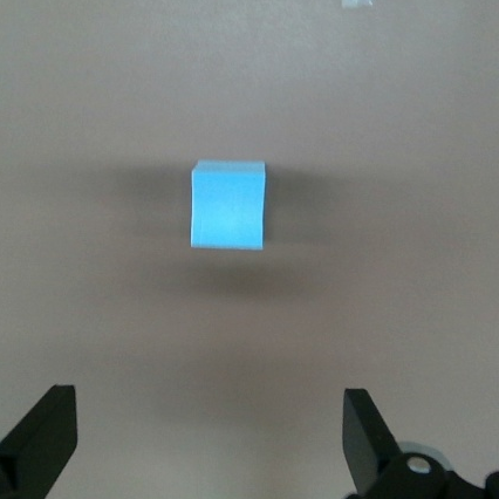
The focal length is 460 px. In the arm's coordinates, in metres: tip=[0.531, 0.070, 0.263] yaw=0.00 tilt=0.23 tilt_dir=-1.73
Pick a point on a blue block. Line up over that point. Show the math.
Blue block: at (227, 205)
Spot straight below the gripper: (235, 225)
Error right in the picture ≈ -0.006 m
Error up in the picture ≈ 0.016 m
Picture right, in the arm's axes = (cos(yaw), sin(yaw)) = (cos(0.00), sin(0.00)) = (1.000, 0.000)
Picture up, in the arm's axes = (-sin(yaw), cos(yaw)) = (0.000, 1.000)
Move = error right × picture right + error up × picture up = -0.006 × (1.000, 0.000) + 0.016 × (0.000, 1.000) = (-0.006, 0.016) m
Target = tip + move = (0.531, 0.070) + (-0.006, 0.016) = (0.525, 0.086) m
Length of the move = √((-0.006)² + 0.016²) = 0.017 m
Lined up before the move (within 0.02 m)? 0.017 < 0.02, so yes
